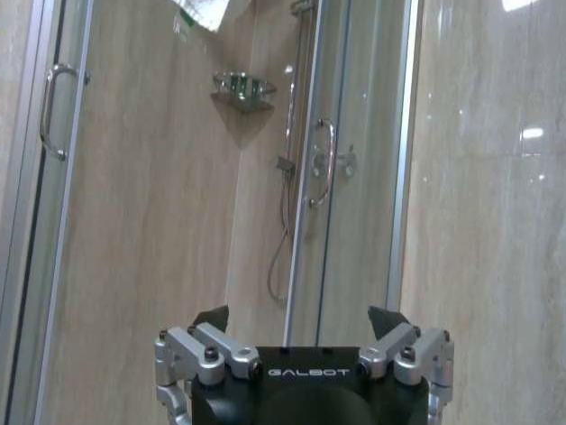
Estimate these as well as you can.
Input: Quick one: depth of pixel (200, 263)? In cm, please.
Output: It's 143.4 cm away.
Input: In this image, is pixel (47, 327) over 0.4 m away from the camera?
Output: yes
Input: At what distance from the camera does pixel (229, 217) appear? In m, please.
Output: 1.547 m or so.
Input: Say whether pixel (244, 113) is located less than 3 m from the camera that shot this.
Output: yes
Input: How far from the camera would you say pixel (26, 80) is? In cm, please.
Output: Close to 94.1 cm.
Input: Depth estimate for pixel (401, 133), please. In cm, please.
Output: Its depth is about 92.5 cm.
